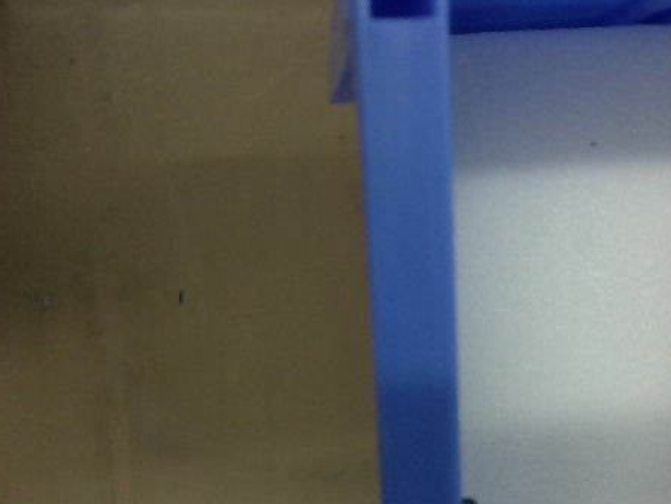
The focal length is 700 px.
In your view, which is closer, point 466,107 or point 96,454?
point 466,107

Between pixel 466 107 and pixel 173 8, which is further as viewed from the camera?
pixel 173 8

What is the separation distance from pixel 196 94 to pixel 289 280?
0.295 feet

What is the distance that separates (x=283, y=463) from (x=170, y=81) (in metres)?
0.18

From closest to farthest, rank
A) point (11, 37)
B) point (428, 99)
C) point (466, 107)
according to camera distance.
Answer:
1. point (428, 99)
2. point (466, 107)
3. point (11, 37)

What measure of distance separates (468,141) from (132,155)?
160mm

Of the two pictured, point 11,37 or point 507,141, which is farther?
point 11,37

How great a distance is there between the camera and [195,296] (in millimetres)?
322

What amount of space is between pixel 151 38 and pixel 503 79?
0.530 ft

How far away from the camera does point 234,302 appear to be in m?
0.32

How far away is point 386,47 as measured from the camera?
0.278 ft

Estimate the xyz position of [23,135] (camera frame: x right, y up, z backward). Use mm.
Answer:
(-130, 48, -306)

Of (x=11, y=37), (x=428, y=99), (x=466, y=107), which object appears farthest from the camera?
(x=11, y=37)

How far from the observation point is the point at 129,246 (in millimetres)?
316

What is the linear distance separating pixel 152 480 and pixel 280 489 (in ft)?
0.20

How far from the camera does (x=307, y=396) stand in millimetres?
334

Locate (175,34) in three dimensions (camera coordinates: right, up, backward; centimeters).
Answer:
(-6.7, 9.1, -30.4)

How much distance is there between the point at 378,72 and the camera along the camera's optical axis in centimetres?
8.5

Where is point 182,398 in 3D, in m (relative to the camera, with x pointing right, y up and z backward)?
(-0.071, -0.069, -0.330)

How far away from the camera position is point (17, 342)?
320 mm

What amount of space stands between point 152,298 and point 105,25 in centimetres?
11.7

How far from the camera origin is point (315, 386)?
333 millimetres

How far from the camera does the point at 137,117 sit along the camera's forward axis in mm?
308
